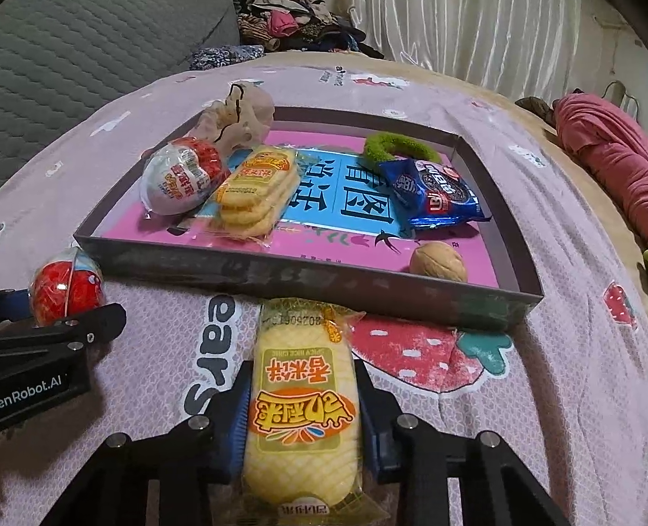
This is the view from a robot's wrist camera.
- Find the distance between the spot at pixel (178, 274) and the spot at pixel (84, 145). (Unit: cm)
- about 39.3 cm
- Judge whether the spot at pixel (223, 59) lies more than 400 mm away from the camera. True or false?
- true
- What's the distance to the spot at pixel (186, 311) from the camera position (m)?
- about 0.141 m
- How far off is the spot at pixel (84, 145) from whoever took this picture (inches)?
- about 11.9 in
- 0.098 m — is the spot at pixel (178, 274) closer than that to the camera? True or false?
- false
